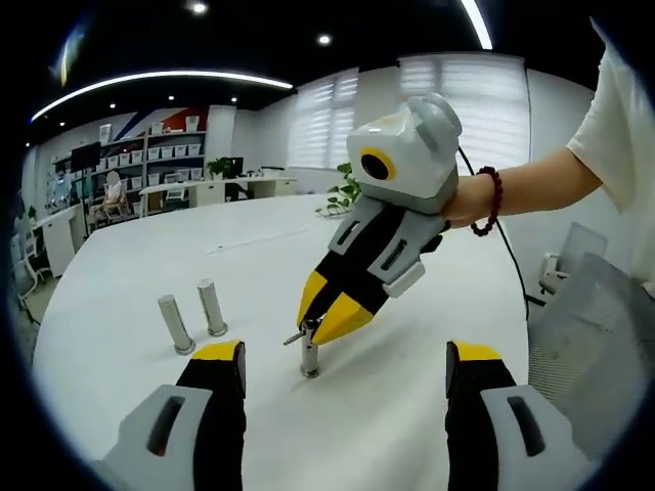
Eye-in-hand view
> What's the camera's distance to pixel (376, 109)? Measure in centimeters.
Approximately 253 centimeters
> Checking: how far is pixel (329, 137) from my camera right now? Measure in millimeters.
Approximately 3219 millimeters
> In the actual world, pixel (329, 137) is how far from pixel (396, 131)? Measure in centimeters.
Approximately 358 centimeters
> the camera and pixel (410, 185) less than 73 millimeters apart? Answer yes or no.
No
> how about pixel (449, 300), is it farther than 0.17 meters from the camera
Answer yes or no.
Yes
